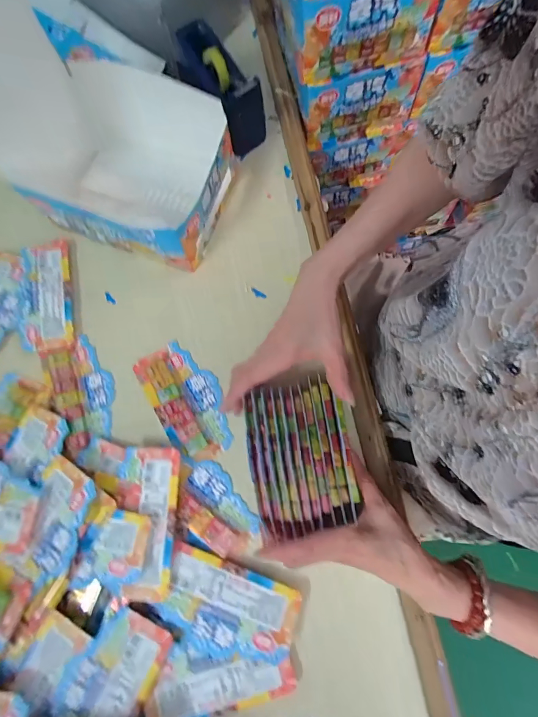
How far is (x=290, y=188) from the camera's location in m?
0.470

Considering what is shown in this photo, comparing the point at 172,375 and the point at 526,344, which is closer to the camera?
the point at 526,344

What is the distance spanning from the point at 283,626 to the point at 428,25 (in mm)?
667

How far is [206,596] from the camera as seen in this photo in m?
0.347

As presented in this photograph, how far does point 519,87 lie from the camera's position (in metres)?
0.197

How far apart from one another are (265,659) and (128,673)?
0.131m

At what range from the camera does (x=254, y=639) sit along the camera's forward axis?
0.332 metres

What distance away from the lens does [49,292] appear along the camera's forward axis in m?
0.435

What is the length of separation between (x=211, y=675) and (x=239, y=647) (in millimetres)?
41

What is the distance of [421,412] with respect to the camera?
11.61 inches

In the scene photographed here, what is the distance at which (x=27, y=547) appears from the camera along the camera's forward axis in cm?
34.2

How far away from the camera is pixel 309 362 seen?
1.076 ft

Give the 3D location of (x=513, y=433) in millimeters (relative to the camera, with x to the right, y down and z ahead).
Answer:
(137, 42, 193)

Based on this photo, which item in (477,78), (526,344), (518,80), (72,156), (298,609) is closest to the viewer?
(526,344)

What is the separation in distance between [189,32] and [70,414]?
1.577 feet

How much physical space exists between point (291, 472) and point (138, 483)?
0.542 feet

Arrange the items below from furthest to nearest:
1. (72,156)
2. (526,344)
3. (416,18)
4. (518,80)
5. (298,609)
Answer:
1. (72,156)
2. (416,18)
3. (298,609)
4. (518,80)
5. (526,344)

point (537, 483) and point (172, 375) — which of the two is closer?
point (537, 483)

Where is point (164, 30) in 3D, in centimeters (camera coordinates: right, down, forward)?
(-13.4, -42.3, 44.5)

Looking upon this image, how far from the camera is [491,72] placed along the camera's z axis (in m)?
0.241

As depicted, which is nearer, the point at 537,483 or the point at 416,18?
the point at 537,483

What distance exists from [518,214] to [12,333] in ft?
1.693

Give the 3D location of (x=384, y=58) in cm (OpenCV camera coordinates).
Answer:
(14.1, -36.7, 42.3)
